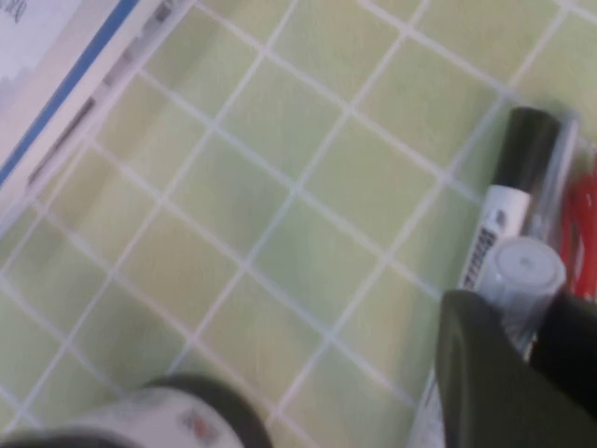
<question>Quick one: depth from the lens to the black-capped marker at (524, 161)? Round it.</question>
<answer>21 cm.</answer>
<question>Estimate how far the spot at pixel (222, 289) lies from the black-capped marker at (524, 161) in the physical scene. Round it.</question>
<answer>13 cm.</answer>
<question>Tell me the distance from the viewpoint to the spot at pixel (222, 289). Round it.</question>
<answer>25 cm.</answer>
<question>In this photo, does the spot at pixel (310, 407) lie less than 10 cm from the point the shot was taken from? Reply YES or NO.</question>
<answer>NO.</answer>
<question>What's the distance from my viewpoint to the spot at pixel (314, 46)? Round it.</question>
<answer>25 cm.</answer>
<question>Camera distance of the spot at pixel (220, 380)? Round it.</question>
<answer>25 cm.</answer>
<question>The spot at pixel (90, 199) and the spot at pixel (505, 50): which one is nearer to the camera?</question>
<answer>The spot at pixel (505, 50).</answer>
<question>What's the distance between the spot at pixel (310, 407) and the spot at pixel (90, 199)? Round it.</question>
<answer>14 cm.</answer>
